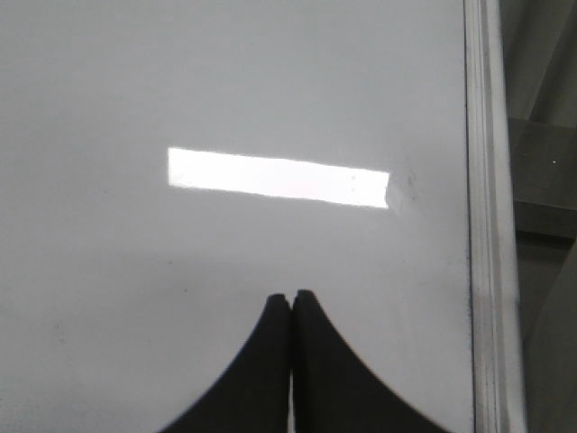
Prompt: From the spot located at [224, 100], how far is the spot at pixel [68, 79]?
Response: Approximately 71 millimetres

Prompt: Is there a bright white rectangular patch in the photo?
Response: Yes, a bright white rectangular patch stands out against the paler surface around it.

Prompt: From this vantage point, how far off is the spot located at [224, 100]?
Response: Approximately 213 millimetres

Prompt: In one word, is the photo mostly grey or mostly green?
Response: Grey

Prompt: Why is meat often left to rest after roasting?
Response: Resting helps the meat keep more of its juices when it is cut.

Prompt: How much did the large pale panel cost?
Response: I can't tell what the panel cost from a photo.

